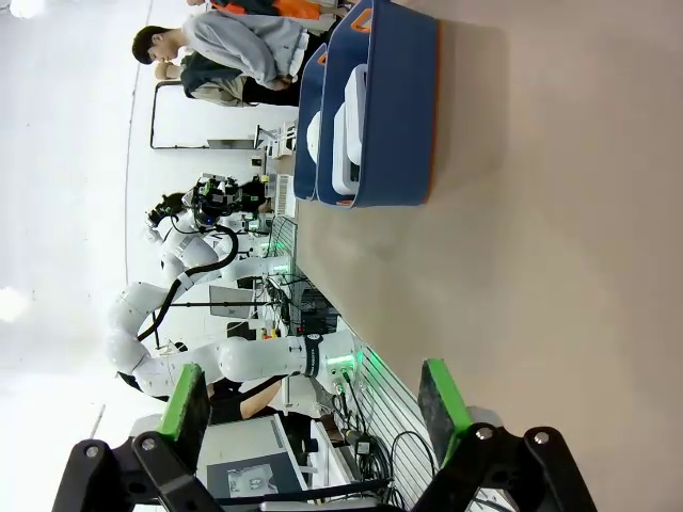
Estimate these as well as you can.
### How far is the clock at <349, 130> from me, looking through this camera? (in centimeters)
49.6 centimeters

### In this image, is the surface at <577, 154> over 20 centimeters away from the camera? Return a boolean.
True

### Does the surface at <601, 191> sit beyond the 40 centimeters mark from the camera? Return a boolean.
False

